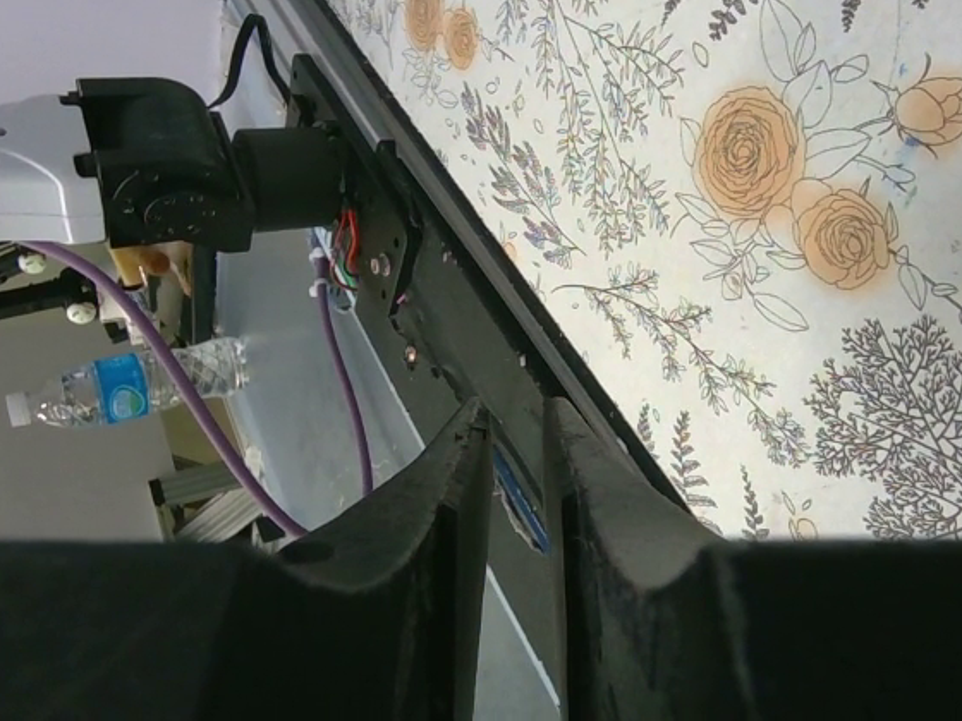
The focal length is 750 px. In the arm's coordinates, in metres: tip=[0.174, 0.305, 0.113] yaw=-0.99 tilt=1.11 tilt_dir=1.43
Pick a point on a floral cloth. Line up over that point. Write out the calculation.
Floral cloth: pixel (830, 133)
Spot straight below the gripper: (842, 328)
Offset right in the picture ≈ -0.008 m
Offset up in the picture ≈ 0.053 m
Picture right, in the arm's axes = (cos(yaw), sin(yaw)) = (cos(-0.99), sin(-0.99)) = (0.549, -0.836)
Picture up, in the arm's axes = (-sin(yaw), cos(yaw)) = (0.836, 0.549)
Move = offset right × picture right + offset up × picture up = -0.008 × (0.549, -0.836) + 0.053 × (0.836, 0.549) = (0.040, 0.036) m
Goal = tip + move = (0.174, 0.305) + (0.040, 0.036) = (0.214, 0.341) m
Length of the move = √(0.040² + 0.036²) = 0.054 m
Already lined up (within 0.02 m)? 0.054 ≥ 0.02, so no
